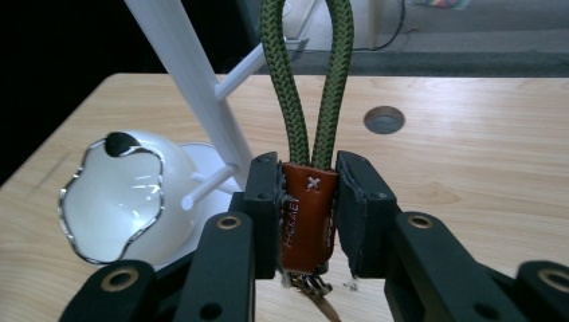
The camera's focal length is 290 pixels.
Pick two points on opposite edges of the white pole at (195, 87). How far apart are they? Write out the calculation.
Actual size ≈ 2.0 cm
Opposite edges: (182, 95), (215, 76)
Size in the image = √((215 − 182)² + (95 − 76)²) = 38 px
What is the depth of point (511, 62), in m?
1.11
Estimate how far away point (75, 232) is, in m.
0.28
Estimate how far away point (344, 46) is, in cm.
8.9
